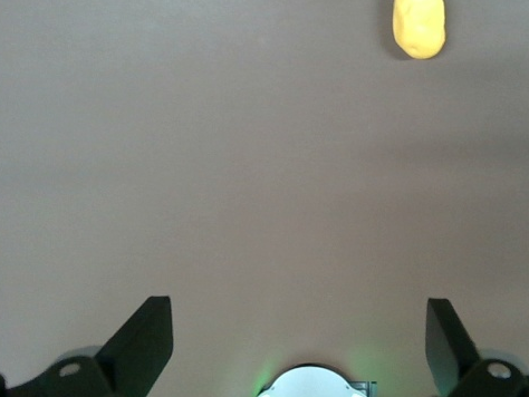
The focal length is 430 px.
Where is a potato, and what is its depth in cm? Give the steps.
Location: (421, 19)
Opposite edges: (391, 20), (445, 18)
Span in the image = sqrt((445 - 391)^2 + (20 - 18)^2) = 54 px
Real span: about 6.1 cm
Distance from the camera = focal length * real span / span in the image = 430 * 6.1 / 54 = 48.6 cm
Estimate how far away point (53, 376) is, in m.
0.102
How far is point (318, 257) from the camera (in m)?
0.647
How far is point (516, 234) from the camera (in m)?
0.619
